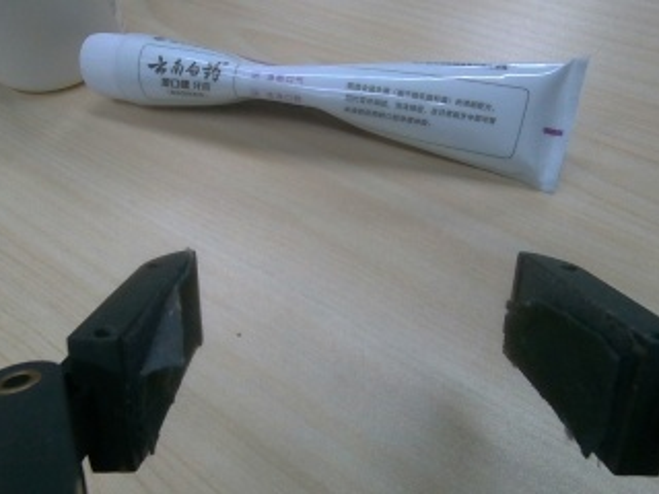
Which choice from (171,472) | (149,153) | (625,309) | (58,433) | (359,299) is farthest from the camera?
(149,153)

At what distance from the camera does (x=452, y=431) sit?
5.02 inches

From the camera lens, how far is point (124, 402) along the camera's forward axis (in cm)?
6.3

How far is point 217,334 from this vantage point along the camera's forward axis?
14.5 centimetres

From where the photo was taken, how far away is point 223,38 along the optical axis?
230 millimetres

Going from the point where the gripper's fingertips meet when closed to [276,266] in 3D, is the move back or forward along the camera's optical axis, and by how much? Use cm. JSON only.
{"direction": "forward", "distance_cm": 4.5}

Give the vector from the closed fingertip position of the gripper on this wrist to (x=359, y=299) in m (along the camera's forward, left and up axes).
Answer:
(0.037, -0.005, -0.011)

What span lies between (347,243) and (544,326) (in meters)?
0.085

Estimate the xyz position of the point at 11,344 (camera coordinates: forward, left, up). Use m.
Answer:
(0.145, 0.107, -0.033)

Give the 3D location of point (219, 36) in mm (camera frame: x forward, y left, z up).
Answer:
(232, 58, 111)

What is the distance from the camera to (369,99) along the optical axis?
0.162 metres

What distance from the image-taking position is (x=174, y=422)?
0.428 ft

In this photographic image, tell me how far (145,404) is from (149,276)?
0.078 ft

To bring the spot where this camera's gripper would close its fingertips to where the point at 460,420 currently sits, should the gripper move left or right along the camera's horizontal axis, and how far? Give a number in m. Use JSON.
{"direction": "right", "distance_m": 0.033}

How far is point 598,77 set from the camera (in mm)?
204

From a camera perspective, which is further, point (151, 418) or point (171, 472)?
point (171, 472)

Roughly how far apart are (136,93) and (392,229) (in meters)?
0.122

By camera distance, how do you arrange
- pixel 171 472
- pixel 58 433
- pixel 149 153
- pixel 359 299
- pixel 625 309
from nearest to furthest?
1. pixel 58 433
2. pixel 625 309
3. pixel 171 472
4. pixel 359 299
5. pixel 149 153

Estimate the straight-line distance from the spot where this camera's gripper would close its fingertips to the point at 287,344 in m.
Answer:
0.043

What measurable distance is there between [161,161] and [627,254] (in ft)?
0.588

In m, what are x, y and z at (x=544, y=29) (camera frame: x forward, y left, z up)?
(0.224, -0.106, 0.107)

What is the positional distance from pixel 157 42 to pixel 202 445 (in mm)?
156

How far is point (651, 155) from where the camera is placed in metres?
0.178

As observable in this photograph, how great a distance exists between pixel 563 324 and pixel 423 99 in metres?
0.104

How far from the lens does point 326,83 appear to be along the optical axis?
16.3 cm

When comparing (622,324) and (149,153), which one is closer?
(622,324)

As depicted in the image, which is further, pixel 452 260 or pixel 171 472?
pixel 452 260
